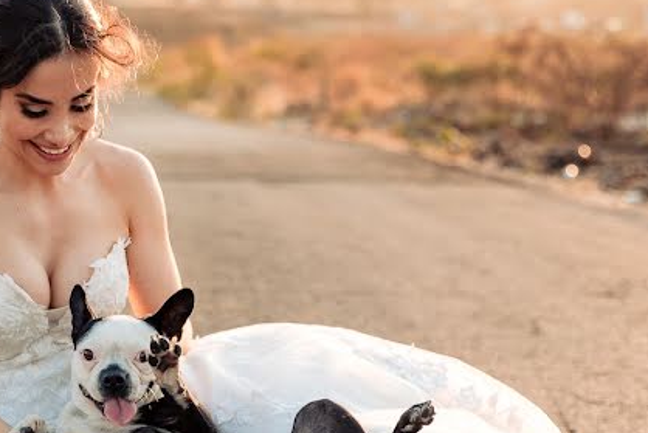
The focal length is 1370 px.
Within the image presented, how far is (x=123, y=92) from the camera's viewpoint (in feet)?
14.2

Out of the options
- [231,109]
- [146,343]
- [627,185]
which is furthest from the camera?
[231,109]

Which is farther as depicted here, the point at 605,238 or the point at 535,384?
the point at 605,238

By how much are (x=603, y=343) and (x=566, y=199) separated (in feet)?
25.0

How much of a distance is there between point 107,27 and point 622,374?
4046 mm

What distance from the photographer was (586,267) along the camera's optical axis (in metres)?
10.7

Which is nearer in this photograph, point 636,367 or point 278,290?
point 636,367

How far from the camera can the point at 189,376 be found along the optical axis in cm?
414

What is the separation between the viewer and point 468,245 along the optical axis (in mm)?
11742

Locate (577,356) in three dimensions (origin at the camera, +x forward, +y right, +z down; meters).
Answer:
(7.55, 1.38, 0.76)

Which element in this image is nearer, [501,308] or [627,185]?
[501,308]

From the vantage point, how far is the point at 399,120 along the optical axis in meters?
29.9

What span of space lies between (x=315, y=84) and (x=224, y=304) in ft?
113

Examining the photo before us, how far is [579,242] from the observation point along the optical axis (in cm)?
1202

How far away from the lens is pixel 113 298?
4.18 meters

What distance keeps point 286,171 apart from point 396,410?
1441 centimetres

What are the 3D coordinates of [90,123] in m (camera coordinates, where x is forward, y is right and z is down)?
(4.01, -0.68, -0.27)

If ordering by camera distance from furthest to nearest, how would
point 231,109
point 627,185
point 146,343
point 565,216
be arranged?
point 231,109
point 627,185
point 565,216
point 146,343

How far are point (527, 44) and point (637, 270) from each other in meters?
17.8

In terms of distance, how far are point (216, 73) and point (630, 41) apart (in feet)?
91.8

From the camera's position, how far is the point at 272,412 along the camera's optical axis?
3.98 m

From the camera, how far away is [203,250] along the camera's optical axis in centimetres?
1107

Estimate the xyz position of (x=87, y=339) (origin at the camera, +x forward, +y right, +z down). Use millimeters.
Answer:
(3566, -620, 321)
